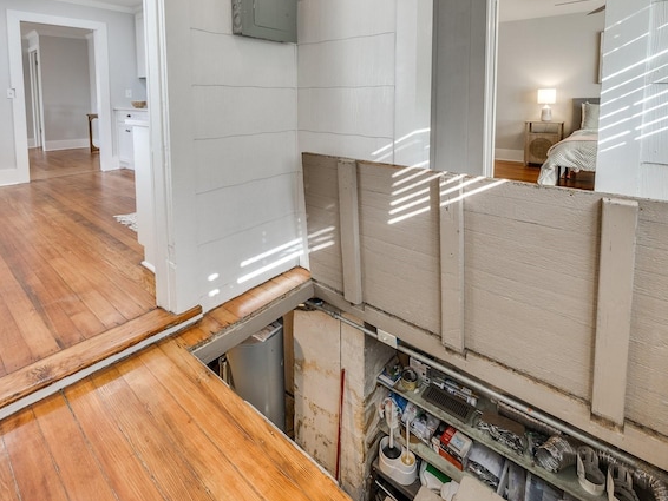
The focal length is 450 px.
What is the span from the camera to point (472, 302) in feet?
5.98

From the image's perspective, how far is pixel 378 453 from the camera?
2.94 m

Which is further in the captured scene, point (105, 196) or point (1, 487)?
point (105, 196)

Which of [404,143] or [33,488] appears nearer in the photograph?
[33,488]

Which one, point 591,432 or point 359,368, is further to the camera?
point 359,368

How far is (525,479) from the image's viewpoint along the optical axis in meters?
2.39

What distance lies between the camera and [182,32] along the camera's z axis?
183cm

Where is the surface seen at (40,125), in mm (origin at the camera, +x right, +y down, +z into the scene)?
(-5458, -2326, 8444)

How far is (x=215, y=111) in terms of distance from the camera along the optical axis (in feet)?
6.69

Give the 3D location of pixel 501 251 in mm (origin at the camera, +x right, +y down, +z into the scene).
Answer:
(619, 5, 1662)

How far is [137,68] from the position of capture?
6.21 meters

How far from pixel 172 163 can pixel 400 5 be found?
120 centimetres

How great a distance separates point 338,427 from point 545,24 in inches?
280

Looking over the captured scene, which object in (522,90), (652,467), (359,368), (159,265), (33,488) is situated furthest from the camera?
(522,90)

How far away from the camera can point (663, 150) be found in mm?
1455

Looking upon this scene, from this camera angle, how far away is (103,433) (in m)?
1.45

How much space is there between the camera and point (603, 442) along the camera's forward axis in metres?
1.72

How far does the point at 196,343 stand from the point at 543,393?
4.65 ft

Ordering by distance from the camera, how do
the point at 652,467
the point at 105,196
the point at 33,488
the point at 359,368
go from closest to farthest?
the point at 33,488, the point at 652,467, the point at 359,368, the point at 105,196

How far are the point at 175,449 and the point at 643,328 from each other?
1495 mm

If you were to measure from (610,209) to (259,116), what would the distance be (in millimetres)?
1616

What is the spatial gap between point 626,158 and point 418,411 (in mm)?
1929

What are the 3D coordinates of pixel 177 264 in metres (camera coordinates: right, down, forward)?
(-0.68, 0.06, 1.97)
